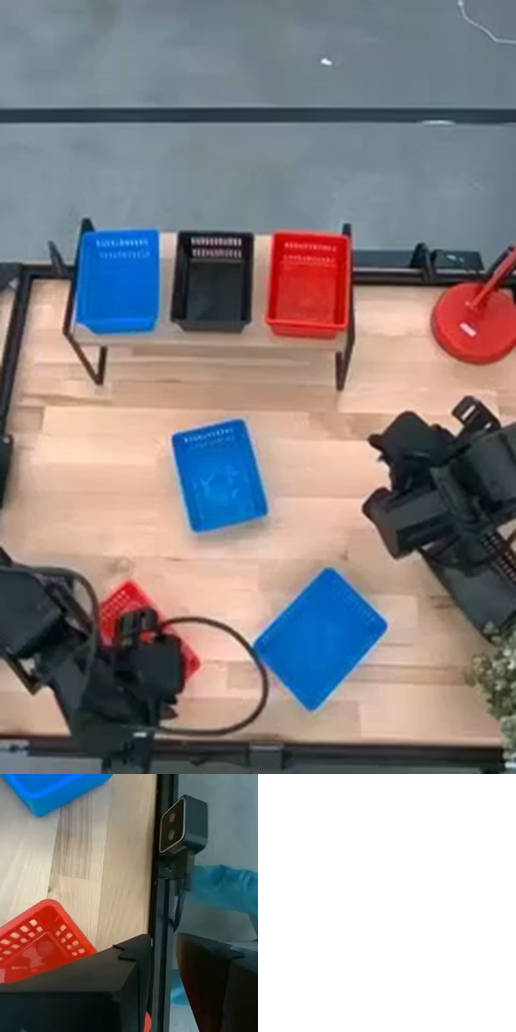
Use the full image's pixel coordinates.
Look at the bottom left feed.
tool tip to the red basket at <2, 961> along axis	5.4 cm
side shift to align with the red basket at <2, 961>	11.5 cm left
